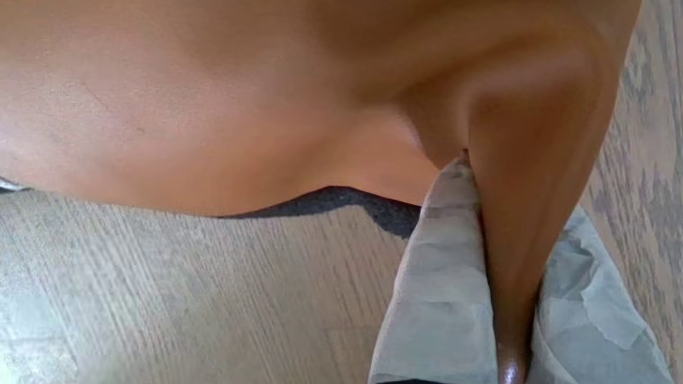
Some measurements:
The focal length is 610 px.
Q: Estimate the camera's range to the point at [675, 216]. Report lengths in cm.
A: 30.3 centimetres from the camera.
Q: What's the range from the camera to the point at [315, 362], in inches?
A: It's roughly 17.4 inches from the lens.
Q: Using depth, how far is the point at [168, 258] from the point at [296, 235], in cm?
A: Best guess: 10.9 centimetres.
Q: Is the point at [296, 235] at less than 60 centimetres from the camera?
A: yes
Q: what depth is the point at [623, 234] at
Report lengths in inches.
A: 12.5 inches from the camera.
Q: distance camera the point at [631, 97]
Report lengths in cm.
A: Estimated at 29.3 centimetres.
